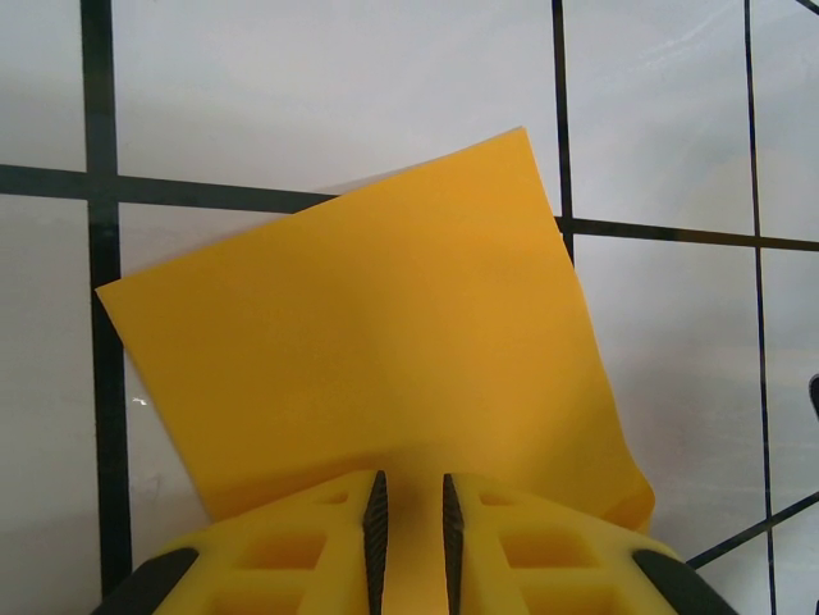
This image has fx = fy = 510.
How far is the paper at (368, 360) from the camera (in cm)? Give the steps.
Real span ≈ 7.4 cm
Edges: (310, 208), (442, 554)
Apparent span = sqrt((442 - 310)^2 + (554 - 208)^2) = 370 px
Distance = focal length * real span / apparent span = 510 * 7.4 / 370 = 10.2 cm
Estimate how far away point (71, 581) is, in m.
0.071
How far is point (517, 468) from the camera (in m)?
0.115
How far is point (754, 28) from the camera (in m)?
0.181
